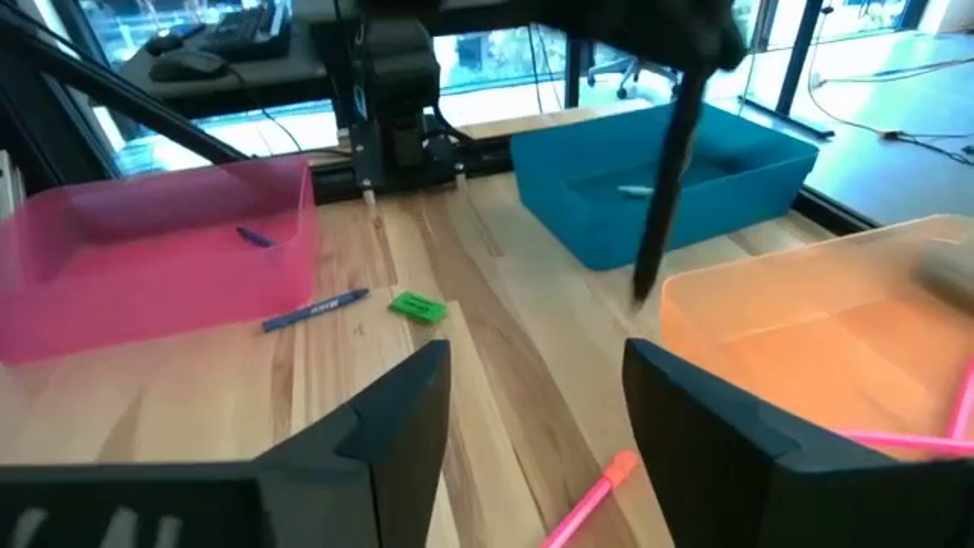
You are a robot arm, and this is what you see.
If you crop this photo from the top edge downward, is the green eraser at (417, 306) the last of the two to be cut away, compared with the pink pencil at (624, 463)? No
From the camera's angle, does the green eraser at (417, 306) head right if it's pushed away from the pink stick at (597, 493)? No
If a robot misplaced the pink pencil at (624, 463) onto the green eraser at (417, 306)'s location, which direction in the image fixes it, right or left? Right
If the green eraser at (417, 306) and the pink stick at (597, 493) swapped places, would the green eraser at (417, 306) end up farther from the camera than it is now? No
